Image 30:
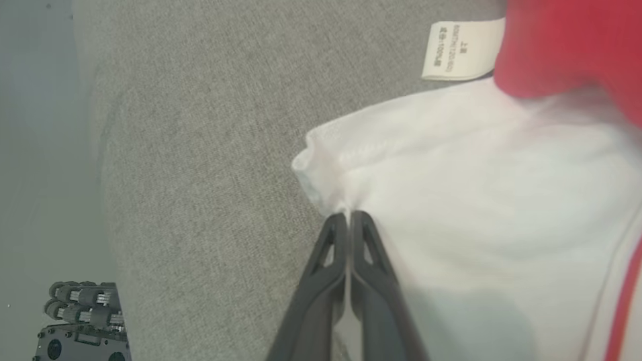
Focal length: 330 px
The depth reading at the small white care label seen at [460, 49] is 0.128 m.
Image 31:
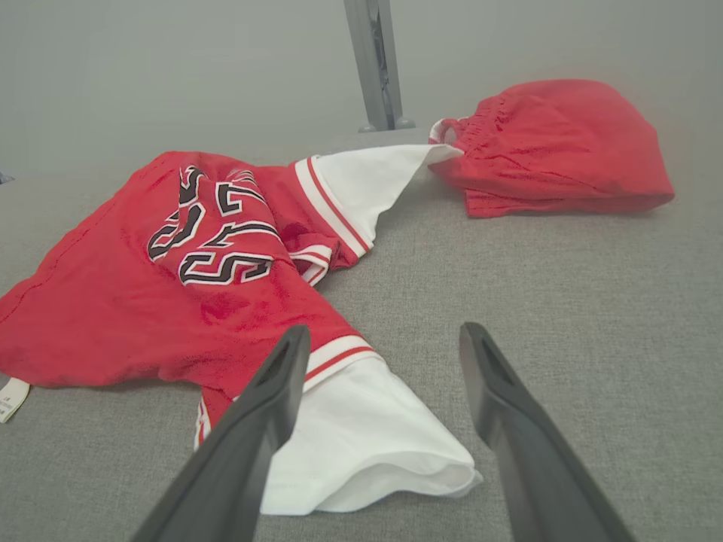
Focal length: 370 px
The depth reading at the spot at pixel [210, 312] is 0.234 m.
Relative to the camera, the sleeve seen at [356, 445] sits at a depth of 0.178 m.
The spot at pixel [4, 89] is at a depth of 0.804 m.
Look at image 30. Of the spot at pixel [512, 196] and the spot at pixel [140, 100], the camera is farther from the spot at pixel [140, 100].
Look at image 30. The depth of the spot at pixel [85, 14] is 0.273 m.
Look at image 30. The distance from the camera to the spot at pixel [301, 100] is 0.153 m.
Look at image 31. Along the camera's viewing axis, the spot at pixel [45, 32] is 0.706 m out.
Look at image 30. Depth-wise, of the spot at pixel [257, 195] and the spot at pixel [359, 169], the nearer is the spot at pixel [359, 169].
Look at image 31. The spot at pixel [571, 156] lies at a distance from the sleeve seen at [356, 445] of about 0.250 m.
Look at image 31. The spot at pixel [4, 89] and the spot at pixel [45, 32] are 0.206 m apart.
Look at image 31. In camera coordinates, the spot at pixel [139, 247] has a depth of 0.336 m.
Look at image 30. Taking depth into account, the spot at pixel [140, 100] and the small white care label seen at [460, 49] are 0.181 m apart.
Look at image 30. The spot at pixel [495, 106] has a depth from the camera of 0.117 m.
